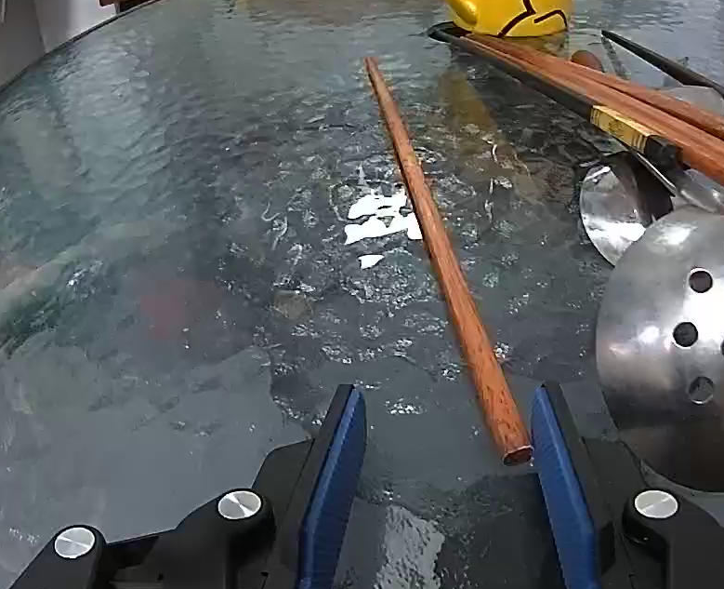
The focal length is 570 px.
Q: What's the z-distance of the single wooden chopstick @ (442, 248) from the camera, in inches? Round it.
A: Roughly 7 in.
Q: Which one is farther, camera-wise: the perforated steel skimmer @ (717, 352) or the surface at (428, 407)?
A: The surface at (428, 407).
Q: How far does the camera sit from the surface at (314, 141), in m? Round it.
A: Roughly 0.24 m.
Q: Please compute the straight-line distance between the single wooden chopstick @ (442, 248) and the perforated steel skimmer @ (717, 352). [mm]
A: Roughly 95 mm.
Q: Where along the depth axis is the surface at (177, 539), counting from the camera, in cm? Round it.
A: Roughly 7 cm.
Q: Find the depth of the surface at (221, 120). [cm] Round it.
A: Roughly 27 cm.
